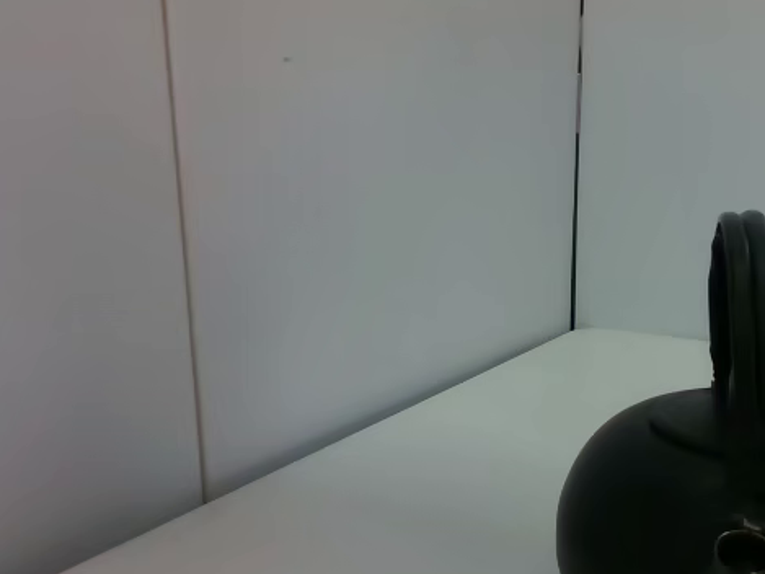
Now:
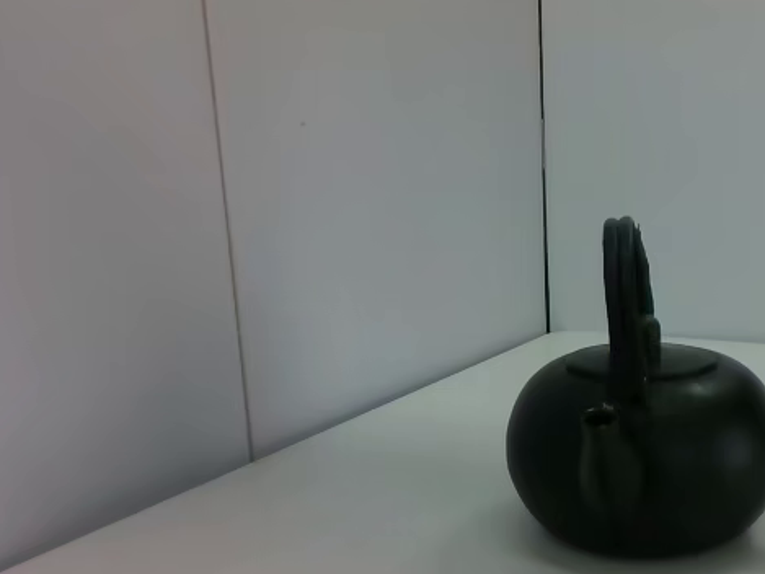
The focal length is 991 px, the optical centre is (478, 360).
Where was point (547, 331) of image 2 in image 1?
[571, 328]
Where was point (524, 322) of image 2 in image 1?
[546, 316]
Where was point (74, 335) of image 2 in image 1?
out of view
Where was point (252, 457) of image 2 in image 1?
[204, 495]
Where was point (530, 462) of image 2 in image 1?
[598, 571]
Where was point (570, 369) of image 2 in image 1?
[656, 430]
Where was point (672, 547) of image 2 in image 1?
out of view
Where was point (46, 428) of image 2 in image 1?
out of view
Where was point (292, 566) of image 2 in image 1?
out of view
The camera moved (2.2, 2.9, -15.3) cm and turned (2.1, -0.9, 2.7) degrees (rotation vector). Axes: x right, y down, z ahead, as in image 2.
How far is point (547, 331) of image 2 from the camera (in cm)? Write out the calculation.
In image 1: (571, 328)
Lens distortion: small
With the camera's turn undone = (571, 328) rotated by (-2.1, 0.9, -2.7) degrees = (586, 360)
Parallax in x = 586 - 547 = 39 px
Pixels from centre = 586 - 478 = 108 px
Depth = (focal length · move right - pixels from centre · move ahead) / parallax = (991 · 2.2 - 108 · (-15.3)) / 39 = (2180.2 - (-1652.4)) / 39 = 3832.6 / 39 = 98.3 cm
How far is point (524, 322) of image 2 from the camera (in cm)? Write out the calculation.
In image 1: (546, 316)
Lens distortion: small
With the camera's turn undone = (546, 316) rotated by (-2.1, 0.9, -2.7) degrees = (560, 349)
Parallax in x = 560 - 524 = 36 px
Pixels from centre = 560 - 478 = 82 px
Depth = (focal length · move right - pixels from centre · move ahead) / parallax = (991 · 2.2 - 82 · (-15.3)) / 36 = (2180.2 - (-1254.6)) / 36 = 3434.8 / 36 = 95.4 cm
